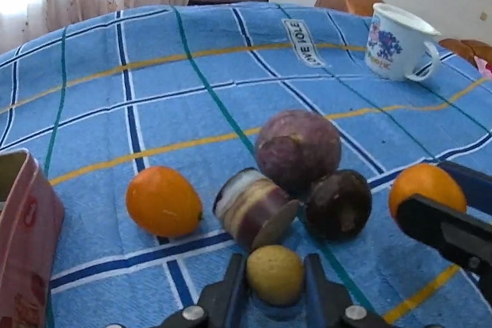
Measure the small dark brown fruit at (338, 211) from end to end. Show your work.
True span ≈ 3.8 cm
Endpoints: (338, 170), (338, 241)
Apparent span = 241 - 170 = 71 px
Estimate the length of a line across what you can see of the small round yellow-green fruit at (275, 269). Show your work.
True span ≈ 2.7 cm
Endpoints: (275, 244), (275, 306)
Apparent span = 306 - 244 = 62 px
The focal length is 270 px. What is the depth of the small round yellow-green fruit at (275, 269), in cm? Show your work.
Distance = focal length × true span / apparent span = 270 × 2.7 / 62 = 11.8 cm
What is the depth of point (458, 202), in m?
0.098
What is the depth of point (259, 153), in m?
0.147
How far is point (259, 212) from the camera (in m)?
0.118
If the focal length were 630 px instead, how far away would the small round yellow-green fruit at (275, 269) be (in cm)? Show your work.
Distance = focal length × true span / apparent span = 630 × 2.7 / 62 = 27.4 cm
